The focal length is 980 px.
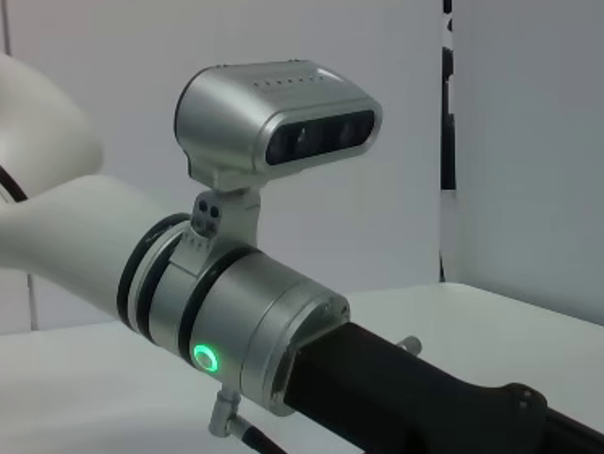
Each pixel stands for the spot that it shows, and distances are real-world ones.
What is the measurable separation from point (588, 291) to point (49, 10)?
494 millimetres

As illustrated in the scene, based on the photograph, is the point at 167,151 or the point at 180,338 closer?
the point at 180,338

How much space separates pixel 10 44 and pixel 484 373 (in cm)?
44.5

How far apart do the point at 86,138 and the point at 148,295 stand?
0.306 ft

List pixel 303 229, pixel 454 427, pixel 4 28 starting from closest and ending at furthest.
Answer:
pixel 454 427 < pixel 4 28 < pixel 303 229

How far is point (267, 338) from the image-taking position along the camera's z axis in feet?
1.259

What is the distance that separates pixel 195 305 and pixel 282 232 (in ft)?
1.672

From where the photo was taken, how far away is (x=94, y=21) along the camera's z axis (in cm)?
81.6

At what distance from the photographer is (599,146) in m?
0.792

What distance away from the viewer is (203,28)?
84.9cm

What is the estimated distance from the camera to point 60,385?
2.222ft

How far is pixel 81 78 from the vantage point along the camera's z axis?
81.9 centimetres

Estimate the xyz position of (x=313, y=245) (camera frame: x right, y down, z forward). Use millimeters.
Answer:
(11, 17, 920)

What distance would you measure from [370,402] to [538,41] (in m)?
0.567

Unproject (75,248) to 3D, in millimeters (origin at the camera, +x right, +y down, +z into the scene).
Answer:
(-95, 10, 421)

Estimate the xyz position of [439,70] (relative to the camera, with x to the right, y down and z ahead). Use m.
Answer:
(0.131, -0.149, 0.942)

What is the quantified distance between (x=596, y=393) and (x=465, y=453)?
312 millimetres

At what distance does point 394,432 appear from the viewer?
36.0 cm

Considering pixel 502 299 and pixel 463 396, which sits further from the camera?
pixel 502 299

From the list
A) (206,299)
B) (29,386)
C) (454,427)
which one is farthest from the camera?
(29,386)

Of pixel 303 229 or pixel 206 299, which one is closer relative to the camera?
pixel 206 299

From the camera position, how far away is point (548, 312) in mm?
856

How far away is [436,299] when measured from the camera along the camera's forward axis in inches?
36.26
